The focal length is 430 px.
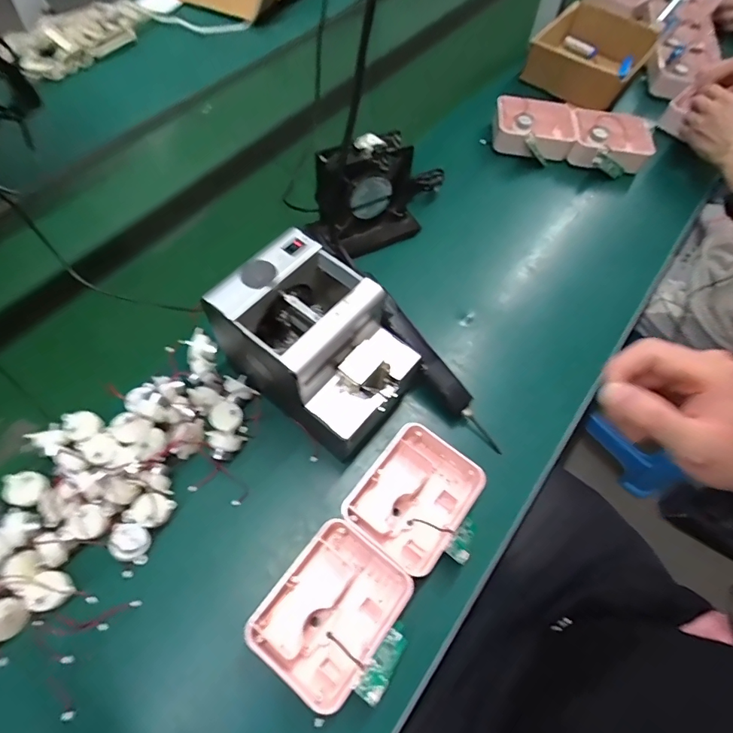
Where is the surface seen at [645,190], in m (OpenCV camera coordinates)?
(0.447, -0.283, 0.692)

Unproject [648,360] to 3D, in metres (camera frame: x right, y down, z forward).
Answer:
(0.178, -0.004, 0.272)

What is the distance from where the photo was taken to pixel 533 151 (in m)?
0.695

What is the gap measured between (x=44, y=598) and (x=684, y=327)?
1018 mm

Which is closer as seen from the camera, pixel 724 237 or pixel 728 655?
pixel 728 655

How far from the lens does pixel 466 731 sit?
0.462 m

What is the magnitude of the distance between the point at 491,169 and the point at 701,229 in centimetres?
53.8

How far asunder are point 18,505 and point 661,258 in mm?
899

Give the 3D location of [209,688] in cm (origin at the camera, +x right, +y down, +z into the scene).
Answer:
(-15.2, 31.2, 41.8)

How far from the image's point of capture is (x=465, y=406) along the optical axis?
49.4 centimetres

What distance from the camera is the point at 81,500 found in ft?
1.395

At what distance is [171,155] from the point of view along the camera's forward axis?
0.857 m

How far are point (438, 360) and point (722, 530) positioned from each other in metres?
0.285

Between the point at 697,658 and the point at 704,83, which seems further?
the point at 704,83

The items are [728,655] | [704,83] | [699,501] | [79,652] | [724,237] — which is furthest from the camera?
[724,237]

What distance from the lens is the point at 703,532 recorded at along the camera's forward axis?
1.033 feet

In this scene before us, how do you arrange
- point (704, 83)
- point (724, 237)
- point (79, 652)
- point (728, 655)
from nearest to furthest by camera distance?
1. point (79, 652)
2. point (728, 655)
3. point (704, 83)
4. point (724, 237)

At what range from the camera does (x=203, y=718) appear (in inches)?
16.19

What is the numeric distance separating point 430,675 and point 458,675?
3.2 cm

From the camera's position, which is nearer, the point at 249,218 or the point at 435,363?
the point at 435,363

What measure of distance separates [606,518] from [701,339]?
18.12 inches

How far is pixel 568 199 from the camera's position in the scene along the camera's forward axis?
69.5 cm

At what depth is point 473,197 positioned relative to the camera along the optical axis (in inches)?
26.47
